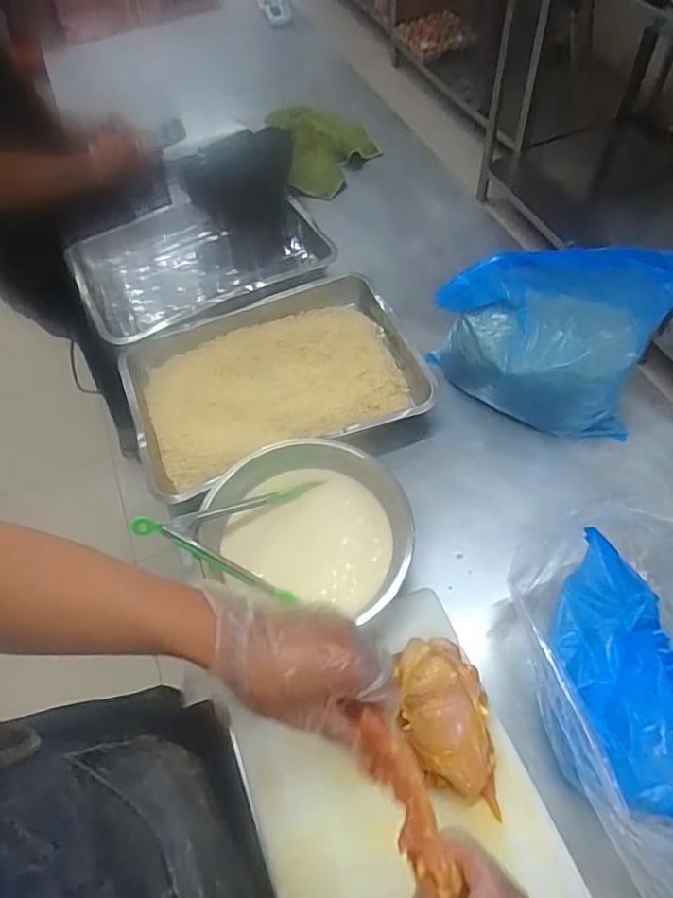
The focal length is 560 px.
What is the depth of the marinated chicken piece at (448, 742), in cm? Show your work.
Opposite edges: (412, 640), (500, 822)
Physical size ≈ 19.2 cm
Size in the image = √((500 − 412)² + (822 − 640)²) = 202 px
Distance from the camera = focal length × physical size ÷ size in the image = 560 × 19.2 ÷ 202 = 53.2 cm
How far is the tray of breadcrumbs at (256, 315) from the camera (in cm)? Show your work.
Opposite edges: (139, 459), (420, 354)
Physical size ≈ 41.2 cm
Size in the image = √((420 − 139)² + (459 − 354)²) = 300 px
Distance from the camera = focal length × physical size ÷ size in the image = 560 × 41.2 ÷ 300 = 76.9 cm
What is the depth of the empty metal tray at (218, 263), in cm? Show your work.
Opposite edges: (81, 300), (308, 214)
Physical size ≈ 40.4 cm
Size in the image = √((308 − 81)² + (300 − 214)²) = 243 px
Distance from the camera = focal length × physical size ÷ size in the image = 560 × 40.4 ÷ 243 = 93.1 cm
